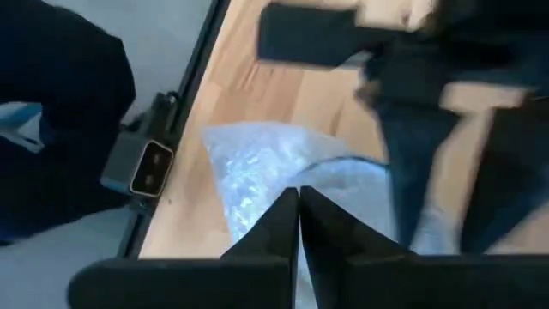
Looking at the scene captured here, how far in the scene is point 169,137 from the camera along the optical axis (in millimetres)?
244

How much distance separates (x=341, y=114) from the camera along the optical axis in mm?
259

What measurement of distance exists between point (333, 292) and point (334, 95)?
220 millimetres

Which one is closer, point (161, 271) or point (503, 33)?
point (161, 271)

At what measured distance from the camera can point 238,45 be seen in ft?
0.918

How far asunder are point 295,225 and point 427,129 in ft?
0.267

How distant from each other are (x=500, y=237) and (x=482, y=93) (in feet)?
0.590

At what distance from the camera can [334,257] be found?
6.6 centimetres

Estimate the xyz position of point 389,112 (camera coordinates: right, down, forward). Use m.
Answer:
(0.049, -0.018, 0.120)

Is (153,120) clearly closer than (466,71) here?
No

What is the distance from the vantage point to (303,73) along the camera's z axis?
270mm

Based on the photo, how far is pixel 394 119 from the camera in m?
0.122

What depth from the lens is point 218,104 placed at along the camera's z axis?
267 mm

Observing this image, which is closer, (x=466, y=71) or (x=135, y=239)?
(x=466, y=71)

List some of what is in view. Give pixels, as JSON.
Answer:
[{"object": "bubble wrap", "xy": [295, 179]}]

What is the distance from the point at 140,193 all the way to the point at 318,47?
177mm

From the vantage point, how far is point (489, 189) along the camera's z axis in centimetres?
13.4

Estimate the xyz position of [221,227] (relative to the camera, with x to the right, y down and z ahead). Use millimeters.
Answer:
(-46, 61, 241)
